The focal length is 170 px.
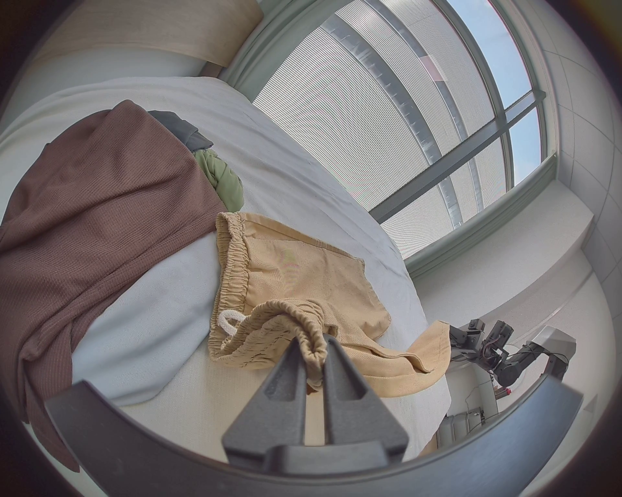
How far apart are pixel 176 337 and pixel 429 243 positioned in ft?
7.007

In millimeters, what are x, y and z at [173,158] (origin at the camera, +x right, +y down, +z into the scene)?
(-174, -115, 159)

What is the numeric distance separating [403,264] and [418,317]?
0.581 meters

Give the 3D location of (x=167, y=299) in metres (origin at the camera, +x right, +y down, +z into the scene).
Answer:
(-0.131, 0.046, 0.120)

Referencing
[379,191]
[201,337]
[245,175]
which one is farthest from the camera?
[379,191]

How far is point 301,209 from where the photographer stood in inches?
18.03

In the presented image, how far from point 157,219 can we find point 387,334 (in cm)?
57.2

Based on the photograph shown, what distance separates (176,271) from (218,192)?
0.466 ft

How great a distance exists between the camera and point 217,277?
173 mm

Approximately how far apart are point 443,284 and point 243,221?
224.7 cm

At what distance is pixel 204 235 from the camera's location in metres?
0.176

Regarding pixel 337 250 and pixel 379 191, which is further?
pixel 379 191

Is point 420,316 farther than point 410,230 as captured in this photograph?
No

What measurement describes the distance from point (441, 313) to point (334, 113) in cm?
219.0

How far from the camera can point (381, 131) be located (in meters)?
1.017

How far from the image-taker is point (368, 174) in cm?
126.8

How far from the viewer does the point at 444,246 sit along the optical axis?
153.3 cm

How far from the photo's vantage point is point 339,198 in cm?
85.3

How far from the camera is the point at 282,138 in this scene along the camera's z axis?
73.5cm

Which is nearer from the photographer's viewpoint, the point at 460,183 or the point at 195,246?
the point at 195,246

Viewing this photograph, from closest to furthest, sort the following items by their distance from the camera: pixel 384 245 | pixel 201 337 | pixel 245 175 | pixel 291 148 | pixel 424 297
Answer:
pixel 201 337
pixel 245 175
pixel 291 148
pixel 384 245
pixel 424 297

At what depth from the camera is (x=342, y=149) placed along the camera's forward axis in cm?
112.4

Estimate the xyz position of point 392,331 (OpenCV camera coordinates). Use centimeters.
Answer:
(25.8, 26.2, 47.1)
